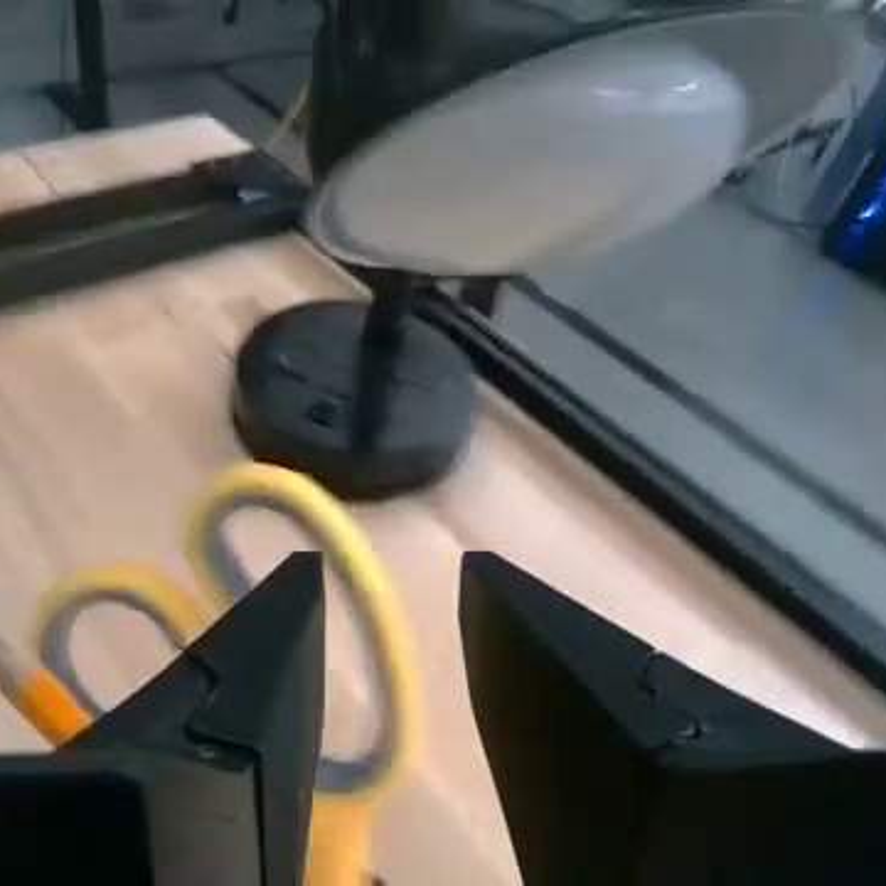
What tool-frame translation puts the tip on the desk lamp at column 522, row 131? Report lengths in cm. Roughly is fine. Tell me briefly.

Move the gripper 4 centimetres right, 6 centimetres up and 15 centimetres forward.

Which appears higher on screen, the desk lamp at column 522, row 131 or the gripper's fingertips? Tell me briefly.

The desk lamp at column 522, row 131 is higher in the image.

